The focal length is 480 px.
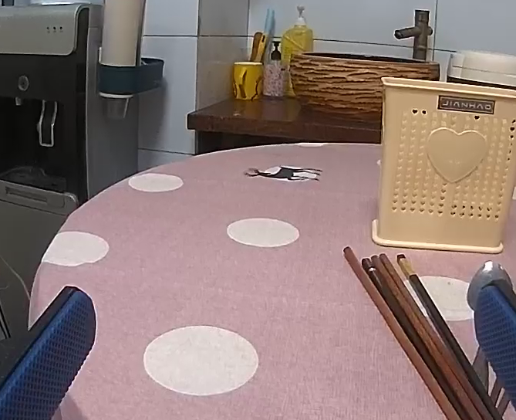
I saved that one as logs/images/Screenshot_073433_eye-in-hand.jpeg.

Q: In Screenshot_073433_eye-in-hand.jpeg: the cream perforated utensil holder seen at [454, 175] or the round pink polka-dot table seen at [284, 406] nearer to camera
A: Of the round pink polka-dot table seen at [284, 406] and the cream perforated utensil holder seen at [454, 175], the one nearer the lens is the round pink polka-dot table.
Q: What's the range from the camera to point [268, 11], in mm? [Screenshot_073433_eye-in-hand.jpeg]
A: Seen from the camera, point [268, 11] lies at a depth of 1361 mm.
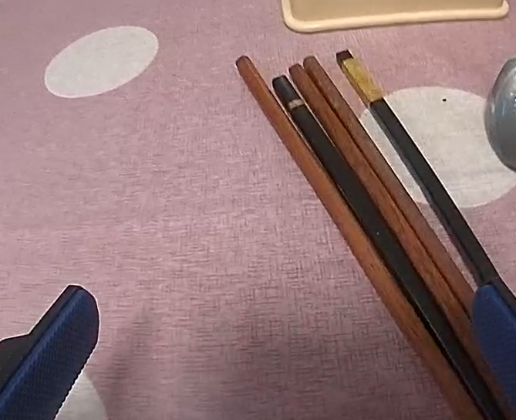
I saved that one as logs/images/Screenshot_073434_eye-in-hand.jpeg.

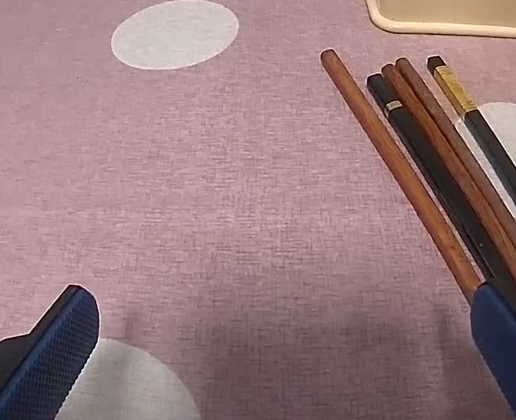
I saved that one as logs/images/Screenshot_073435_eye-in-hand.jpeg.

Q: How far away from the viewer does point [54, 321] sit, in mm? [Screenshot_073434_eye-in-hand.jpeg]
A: The camera is separated from point [54, 321] by 95 mm.
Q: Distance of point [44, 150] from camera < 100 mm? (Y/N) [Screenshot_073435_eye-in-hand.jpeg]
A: N.
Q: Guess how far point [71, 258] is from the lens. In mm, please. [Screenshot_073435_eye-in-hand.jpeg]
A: The camera is separated from point [71, 258] by 163 mm.
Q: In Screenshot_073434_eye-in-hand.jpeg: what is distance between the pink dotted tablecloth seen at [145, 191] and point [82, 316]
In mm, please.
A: The straight-line distance between the pink dotted tablecloth seen at [145, 191] and point [82, 316] is 87 mm.
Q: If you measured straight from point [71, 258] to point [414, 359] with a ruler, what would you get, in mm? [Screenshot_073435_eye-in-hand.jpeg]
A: The direct distance between point [71, 258] and point [414, 359] works out to 121 mm.
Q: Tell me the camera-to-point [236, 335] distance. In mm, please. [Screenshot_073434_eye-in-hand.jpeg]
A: Point [236, 335] appears at a camera distance of 146 mm.
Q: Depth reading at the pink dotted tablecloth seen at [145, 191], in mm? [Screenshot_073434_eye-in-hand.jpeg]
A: From the lens, the pink dotted tablecloth seen at [145, 191] is about 187 mm away.
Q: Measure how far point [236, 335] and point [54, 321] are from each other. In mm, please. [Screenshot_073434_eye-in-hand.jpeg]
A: Point [54, 321] lies at a distance from point [236, 335] of about 65 mm.
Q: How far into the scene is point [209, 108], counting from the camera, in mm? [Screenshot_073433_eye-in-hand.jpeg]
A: The depth of point [209, 108] is 1164 mm.
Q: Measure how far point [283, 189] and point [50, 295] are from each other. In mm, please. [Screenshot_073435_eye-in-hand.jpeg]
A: The Euclidean distance from point [283, 189] to point [50, 295] measures 94 mm.
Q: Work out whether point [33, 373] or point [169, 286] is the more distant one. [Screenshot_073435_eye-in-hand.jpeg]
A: Comparing point [169, 286] and point [33, 373], the more distant object is point [169, 286].
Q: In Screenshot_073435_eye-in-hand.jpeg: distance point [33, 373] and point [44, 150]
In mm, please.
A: Straight-line distance, point [33, 373] to point [44, 150]: 137 mm.
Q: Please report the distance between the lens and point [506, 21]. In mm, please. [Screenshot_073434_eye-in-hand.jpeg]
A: Point [506, 21] is at a depth of 227 mm.
